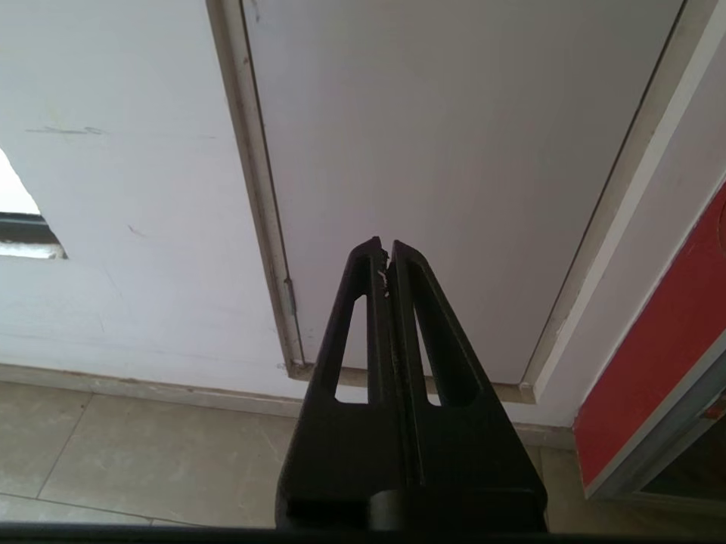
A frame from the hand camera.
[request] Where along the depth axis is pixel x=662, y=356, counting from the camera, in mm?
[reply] 783mm
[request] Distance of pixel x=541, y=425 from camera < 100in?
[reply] yes
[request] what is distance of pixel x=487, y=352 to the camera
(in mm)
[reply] 1064mm
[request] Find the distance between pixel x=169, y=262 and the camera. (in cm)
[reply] 93.9cm
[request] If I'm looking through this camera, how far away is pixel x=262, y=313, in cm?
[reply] 101.5cm
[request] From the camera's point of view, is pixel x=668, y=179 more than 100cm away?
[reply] no
